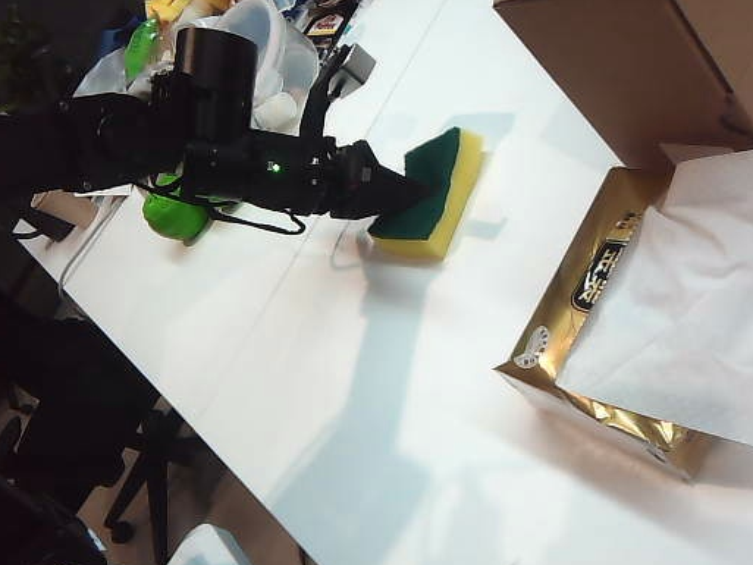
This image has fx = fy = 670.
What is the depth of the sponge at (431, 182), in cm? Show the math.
True span ≈ 10.9 cm
Edges: (402, 254), (454, 128)
Span in the image = √((454 - 402)² + (254 - 128)²) = 136 px
Depth = focal length × true span / span in the image = 670 × 10.9 / 136 = 53.7 cm
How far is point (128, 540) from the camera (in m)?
2.19
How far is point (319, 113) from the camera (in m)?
0.50
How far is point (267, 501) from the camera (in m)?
0.54
